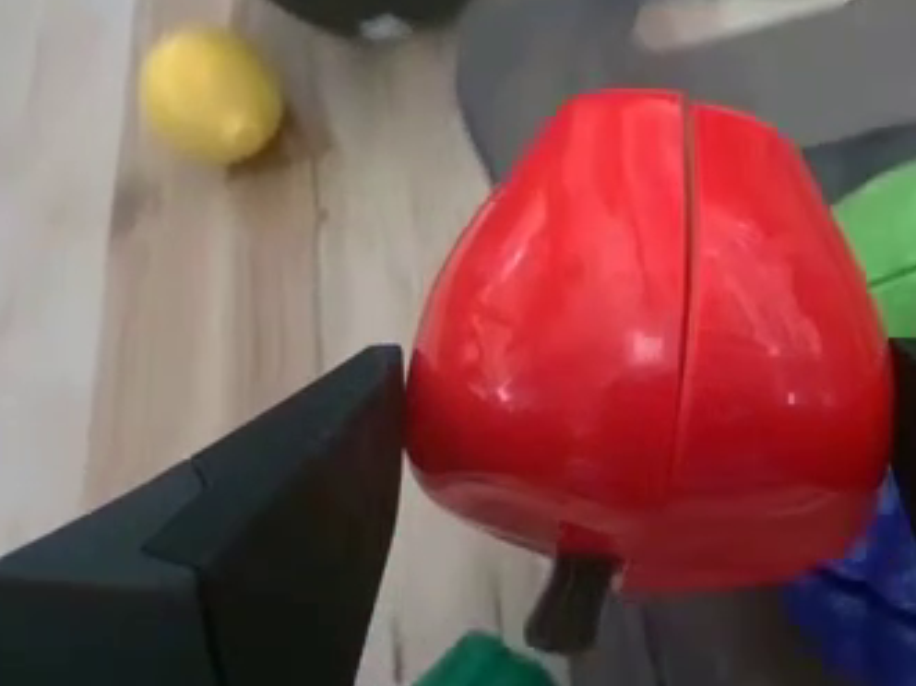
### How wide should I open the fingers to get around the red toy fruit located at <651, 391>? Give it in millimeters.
50 mm.

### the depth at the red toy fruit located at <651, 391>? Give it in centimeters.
8.6 cm.

